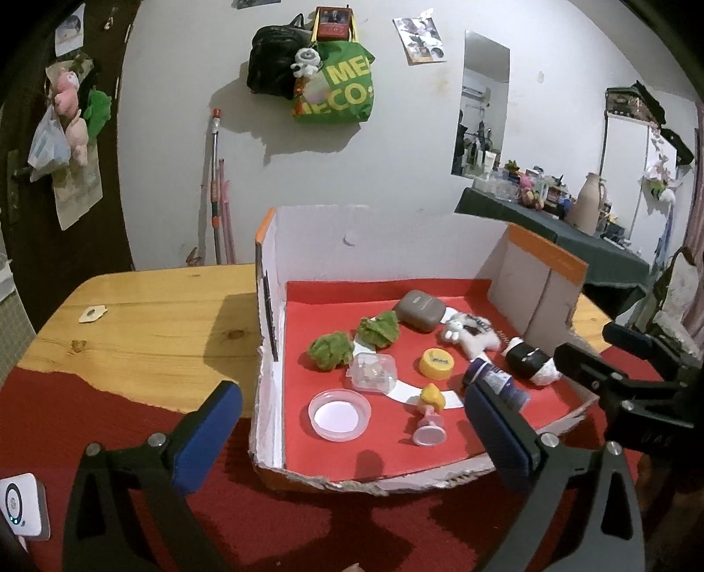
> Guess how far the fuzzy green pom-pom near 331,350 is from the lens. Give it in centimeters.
19.1 cm
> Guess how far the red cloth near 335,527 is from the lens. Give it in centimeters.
10.4 cm
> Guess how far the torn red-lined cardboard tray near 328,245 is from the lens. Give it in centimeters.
24.2 cm
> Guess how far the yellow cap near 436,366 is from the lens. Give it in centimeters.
19.2 cm
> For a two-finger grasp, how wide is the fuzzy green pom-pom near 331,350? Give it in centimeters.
3.2 cm
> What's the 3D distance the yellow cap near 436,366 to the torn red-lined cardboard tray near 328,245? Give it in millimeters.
140 mm
